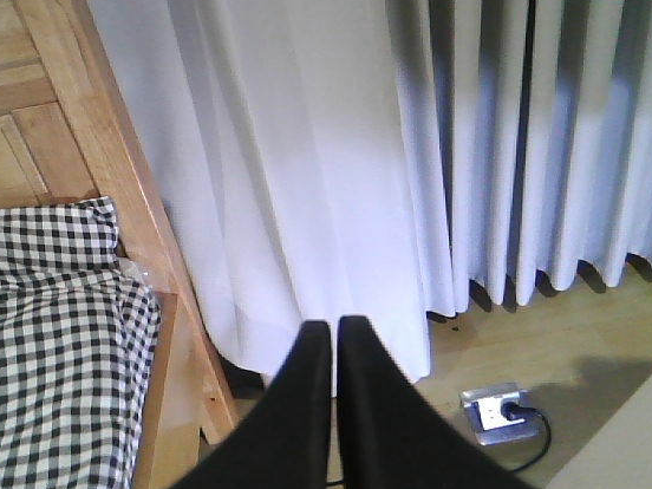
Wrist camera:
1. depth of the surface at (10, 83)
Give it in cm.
74.2 cm, roughly.
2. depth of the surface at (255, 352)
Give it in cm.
105.2 cm, roughly.
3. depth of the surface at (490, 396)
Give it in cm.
120.2 cm, roughly.
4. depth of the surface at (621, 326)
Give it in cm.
131.0 cm, roughly.
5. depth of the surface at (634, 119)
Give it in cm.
111.2 cm, roughly.
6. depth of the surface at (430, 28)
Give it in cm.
98.7 cm, roughly.
